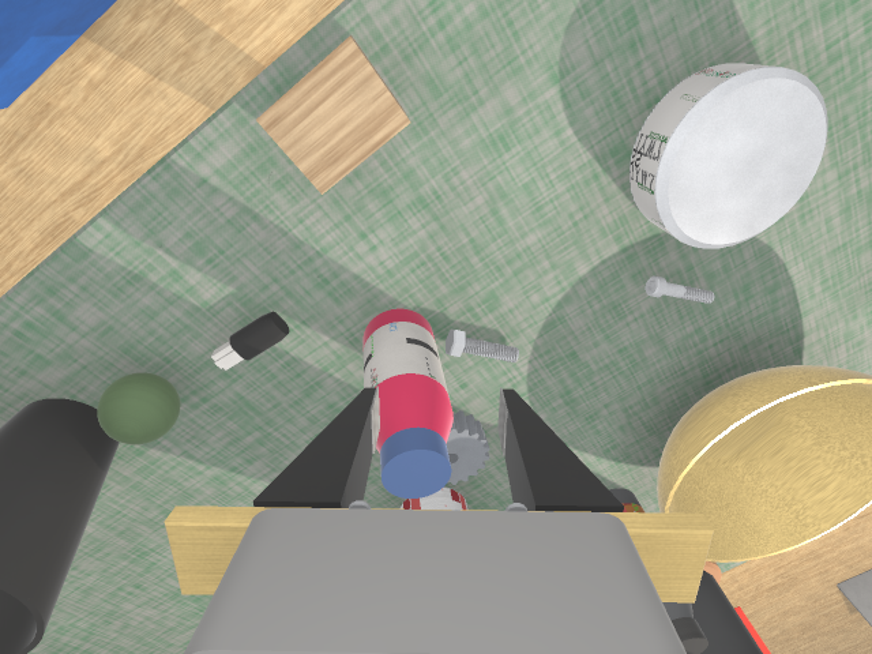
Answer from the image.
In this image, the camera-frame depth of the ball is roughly 25 cm.
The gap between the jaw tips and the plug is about 14 cm.
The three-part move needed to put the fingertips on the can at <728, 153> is 13 cm right, 9 cm up and 9 cm forward.
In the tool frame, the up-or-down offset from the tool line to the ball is 4 cm down.
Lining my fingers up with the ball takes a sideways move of 16 cm left.
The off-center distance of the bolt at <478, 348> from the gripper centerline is 2 cm right.
